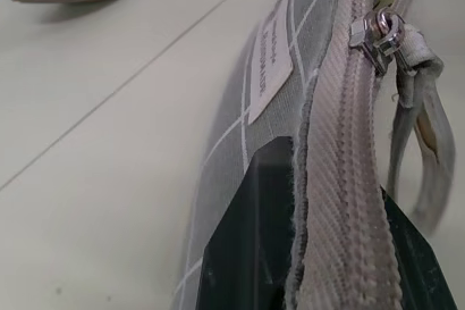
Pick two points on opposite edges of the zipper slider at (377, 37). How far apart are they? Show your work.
Actual size ≈ 1.2 cm
Opposite edges: (375, 11), (380, 75)
Apparent size = √((380 - 375)² + (75 - 11)²) = 64 px
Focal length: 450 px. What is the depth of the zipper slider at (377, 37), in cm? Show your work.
Depth = focal length · actual size / apparent size = 450 · 1.2 / 64 = 8.4 cm
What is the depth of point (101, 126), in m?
0.254
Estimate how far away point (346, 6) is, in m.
0.088
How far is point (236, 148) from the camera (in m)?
0.136
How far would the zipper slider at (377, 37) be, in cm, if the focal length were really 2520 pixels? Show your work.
Depth = focal length · actual size / apparent size = 2520 · 1.2 / 64 = 47.2 cm
